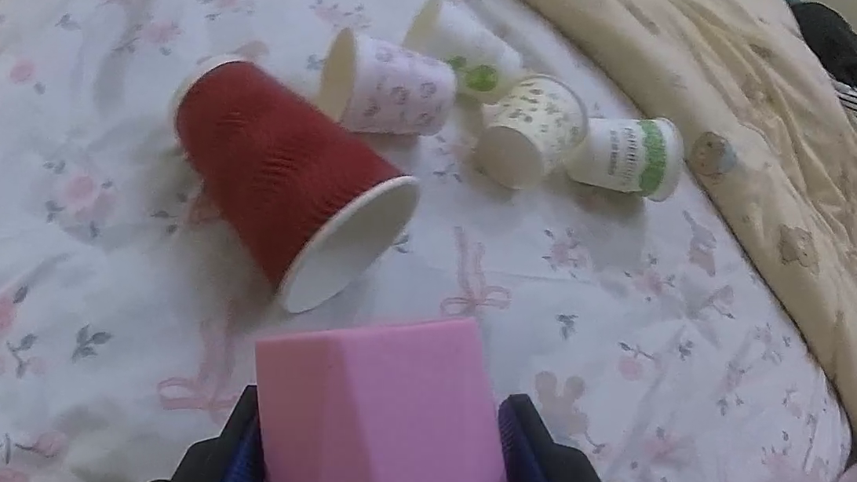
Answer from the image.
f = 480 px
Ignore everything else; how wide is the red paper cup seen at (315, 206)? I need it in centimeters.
6.8cm

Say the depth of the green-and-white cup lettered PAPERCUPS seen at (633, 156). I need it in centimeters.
33.1cm

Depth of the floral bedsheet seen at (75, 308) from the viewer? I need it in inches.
8.0in

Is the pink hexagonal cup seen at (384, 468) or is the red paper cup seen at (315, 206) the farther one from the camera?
the red paper cup

